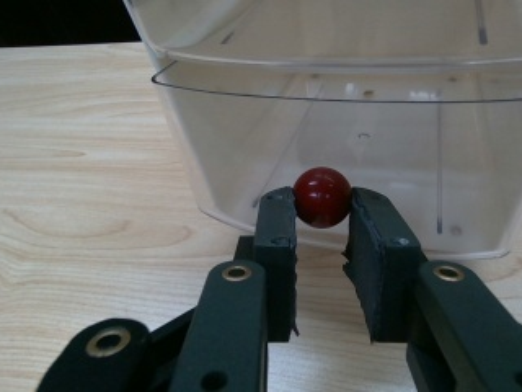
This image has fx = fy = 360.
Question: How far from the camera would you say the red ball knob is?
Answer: Around 0.103 meters.

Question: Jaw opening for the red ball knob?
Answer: About 0.016 meters across.

